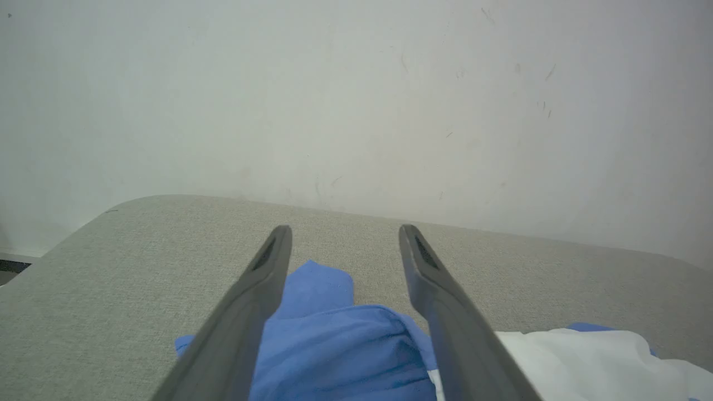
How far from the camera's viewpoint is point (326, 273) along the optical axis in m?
0.275

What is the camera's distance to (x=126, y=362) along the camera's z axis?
18.9 centimetres

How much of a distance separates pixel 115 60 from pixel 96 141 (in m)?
0.167

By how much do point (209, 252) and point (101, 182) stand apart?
451mm

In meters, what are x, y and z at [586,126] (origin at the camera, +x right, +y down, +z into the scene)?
(0.460, -0.136, 0.528)

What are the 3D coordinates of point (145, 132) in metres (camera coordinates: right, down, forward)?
(-0.393, -0.117, 0.509)

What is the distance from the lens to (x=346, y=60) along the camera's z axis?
1.525ft

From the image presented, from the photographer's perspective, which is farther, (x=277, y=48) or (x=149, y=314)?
(x=277, y=48)

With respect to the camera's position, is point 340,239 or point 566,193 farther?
point 566,193

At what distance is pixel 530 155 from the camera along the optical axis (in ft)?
1.826

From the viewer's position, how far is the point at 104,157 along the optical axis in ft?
1.737

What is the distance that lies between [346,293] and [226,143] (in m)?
0.406

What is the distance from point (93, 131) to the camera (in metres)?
0.504

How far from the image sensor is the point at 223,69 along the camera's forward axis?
18.30 inches

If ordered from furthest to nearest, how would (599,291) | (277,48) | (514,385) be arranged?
(277,48) → (599,291) → (514,385)

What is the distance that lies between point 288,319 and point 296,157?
383 mm

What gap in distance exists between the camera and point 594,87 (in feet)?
1.617

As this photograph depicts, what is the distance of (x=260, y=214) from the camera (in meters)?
0.397

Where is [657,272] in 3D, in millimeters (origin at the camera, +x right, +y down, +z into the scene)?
(506, 130, 431)

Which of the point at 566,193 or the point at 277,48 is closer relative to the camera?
the point at 277,48

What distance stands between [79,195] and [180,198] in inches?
13.57

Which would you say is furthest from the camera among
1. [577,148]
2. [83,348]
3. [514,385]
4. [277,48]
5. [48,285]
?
[577,148]

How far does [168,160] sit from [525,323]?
0.631 meters
